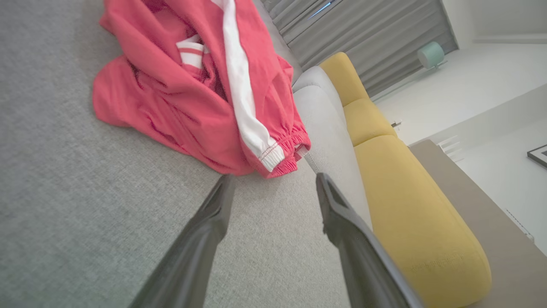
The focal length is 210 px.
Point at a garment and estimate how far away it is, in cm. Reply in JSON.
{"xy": [194, 87], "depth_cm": 14.4}
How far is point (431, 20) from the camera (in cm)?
278.2
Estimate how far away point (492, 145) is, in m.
1.588
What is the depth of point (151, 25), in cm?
14.7
